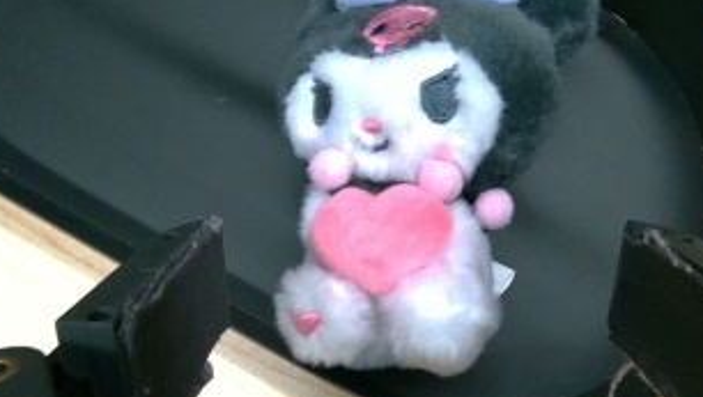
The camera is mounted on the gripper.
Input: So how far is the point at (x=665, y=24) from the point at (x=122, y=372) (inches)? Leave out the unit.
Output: 7.0
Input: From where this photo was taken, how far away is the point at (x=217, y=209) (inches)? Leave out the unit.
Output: 6.5
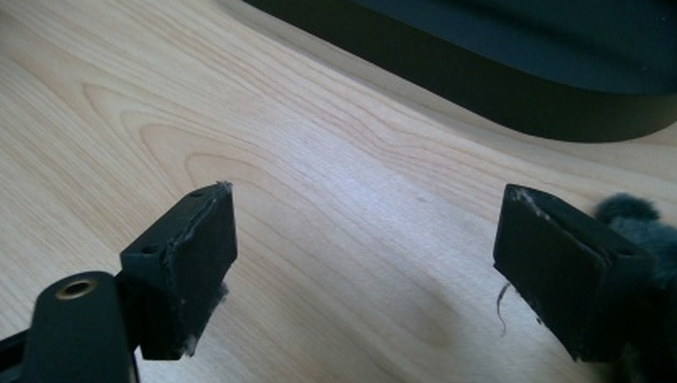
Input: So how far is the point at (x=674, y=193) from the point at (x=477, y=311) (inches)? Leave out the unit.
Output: 3.8
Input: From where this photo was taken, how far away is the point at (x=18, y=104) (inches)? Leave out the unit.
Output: 6.6
